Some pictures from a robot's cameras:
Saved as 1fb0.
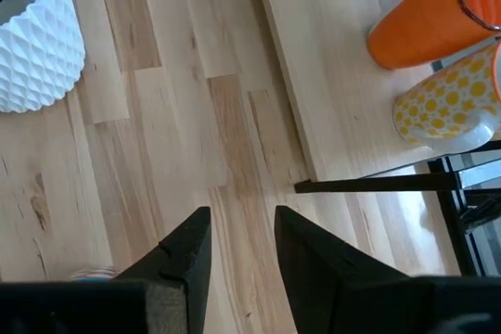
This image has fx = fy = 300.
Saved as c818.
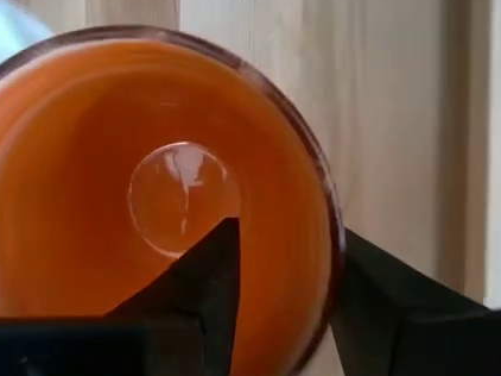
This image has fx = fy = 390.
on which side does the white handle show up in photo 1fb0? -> Right.
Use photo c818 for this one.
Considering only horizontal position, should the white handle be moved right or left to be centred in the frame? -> Right.
